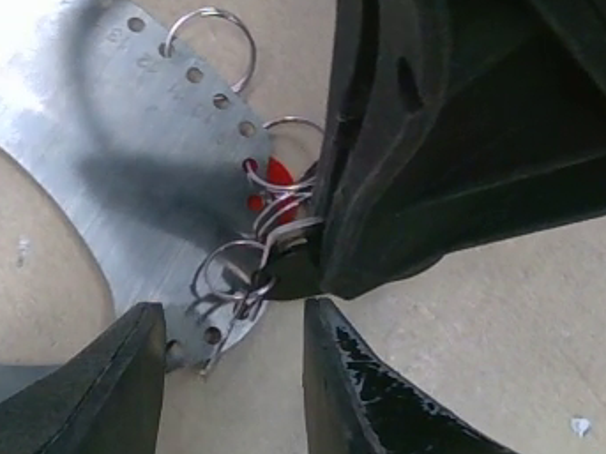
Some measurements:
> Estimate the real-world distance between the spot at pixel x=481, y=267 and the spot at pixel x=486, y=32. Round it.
5 inches
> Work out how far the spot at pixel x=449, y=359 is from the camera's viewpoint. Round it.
8 inches
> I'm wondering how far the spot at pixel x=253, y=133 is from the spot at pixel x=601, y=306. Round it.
4 inches
